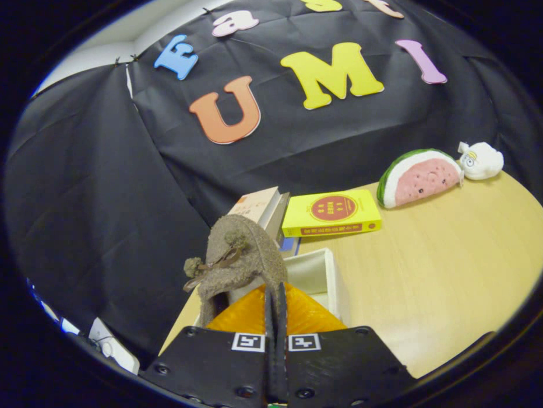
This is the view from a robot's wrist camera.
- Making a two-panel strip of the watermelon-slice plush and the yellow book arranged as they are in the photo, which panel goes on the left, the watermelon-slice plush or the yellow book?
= the yellow book
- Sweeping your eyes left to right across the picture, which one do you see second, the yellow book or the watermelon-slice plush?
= the watermelon-slice plush
